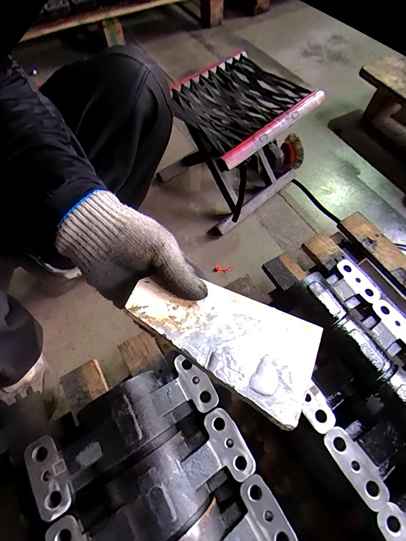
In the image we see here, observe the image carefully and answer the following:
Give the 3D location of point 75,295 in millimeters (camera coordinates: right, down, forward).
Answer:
(-301, 58, 641)

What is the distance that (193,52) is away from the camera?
120.0cm

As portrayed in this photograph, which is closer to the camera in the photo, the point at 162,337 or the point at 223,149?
the point at 162,337

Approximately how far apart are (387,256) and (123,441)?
0.59 metres

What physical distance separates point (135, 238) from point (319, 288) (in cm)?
29.8

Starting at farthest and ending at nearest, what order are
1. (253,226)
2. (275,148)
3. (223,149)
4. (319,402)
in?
1. (275,148)
2. (253,226)
3. (223,149)
4. (319,402)

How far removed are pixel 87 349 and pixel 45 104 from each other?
0.45m

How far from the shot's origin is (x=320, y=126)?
1027mm

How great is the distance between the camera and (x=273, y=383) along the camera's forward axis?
242 mm

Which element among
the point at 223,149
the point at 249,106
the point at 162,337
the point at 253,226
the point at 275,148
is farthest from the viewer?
the point at 275,148

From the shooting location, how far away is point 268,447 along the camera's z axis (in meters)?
0.41

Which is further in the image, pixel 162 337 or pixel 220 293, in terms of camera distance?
pixel 220 293

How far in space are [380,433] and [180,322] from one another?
292 millimetres

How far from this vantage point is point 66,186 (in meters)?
0.26

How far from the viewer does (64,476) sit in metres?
0.32

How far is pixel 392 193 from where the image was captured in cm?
81.5

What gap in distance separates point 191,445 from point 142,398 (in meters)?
0.09

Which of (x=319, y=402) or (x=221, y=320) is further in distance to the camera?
(x=319, y=402)

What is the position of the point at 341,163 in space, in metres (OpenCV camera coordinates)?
(0.488, -0.377, 0.956)

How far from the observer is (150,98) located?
1.044 ft

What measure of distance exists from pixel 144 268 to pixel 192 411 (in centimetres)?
22.9

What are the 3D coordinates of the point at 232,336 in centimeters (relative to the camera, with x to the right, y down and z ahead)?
(2.8, 6.2, 25.7)

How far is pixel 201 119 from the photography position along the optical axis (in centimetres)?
59.3
